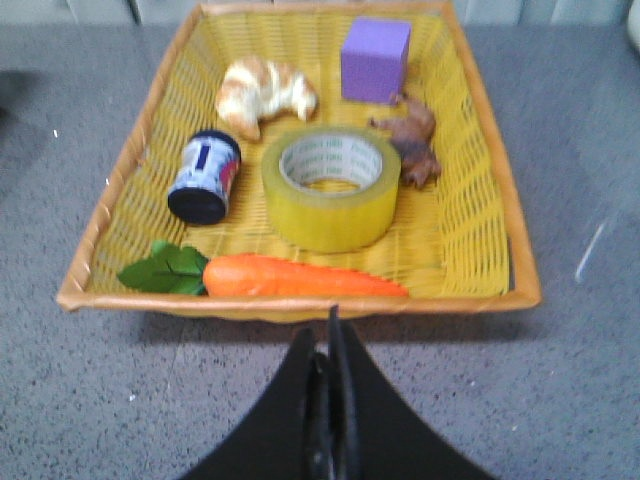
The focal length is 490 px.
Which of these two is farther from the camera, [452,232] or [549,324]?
[452,232]

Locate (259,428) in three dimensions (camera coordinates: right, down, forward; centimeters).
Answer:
(-0.8, 2.9, 7.3)

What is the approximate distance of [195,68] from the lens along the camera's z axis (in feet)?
1.65

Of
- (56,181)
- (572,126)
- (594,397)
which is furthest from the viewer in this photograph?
(572,126)

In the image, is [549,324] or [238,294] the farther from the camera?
[549,324]

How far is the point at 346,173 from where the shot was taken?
437 millimetres

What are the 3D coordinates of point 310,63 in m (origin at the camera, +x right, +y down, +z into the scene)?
(-0.007, -0.186, 0.558)

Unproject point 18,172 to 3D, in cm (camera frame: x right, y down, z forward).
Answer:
(-28.6, -5.4, 47.7)

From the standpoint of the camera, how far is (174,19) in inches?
26.96

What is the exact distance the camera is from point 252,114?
18.44 inches

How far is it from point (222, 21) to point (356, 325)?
371mm

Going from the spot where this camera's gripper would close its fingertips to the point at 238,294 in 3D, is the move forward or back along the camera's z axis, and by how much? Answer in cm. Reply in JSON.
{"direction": "forward", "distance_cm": 20.7}

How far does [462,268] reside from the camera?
0.35 meters

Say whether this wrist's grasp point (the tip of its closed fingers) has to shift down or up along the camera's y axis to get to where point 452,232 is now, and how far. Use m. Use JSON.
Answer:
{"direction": "up", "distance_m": 0.029}

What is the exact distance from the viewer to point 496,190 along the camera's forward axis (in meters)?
0.36

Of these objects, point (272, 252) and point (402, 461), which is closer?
point (402, 461)

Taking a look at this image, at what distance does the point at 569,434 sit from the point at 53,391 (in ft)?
1.07

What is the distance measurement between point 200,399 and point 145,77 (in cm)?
41.7

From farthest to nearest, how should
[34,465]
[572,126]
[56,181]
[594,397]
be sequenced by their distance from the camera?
[572,126] → [56,181] → [594,397] → [34,465]

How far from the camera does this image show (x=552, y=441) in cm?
29.7

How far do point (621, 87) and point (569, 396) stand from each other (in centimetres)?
39.9

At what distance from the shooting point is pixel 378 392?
0.270ft

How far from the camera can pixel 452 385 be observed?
0.32m

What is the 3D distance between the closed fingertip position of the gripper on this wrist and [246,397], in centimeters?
22.2

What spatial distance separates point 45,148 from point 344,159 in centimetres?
30.7

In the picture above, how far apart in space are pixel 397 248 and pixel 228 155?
0.16m

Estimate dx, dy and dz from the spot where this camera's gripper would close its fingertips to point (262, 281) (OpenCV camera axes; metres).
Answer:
(-0.039, 0.003, 0.210)
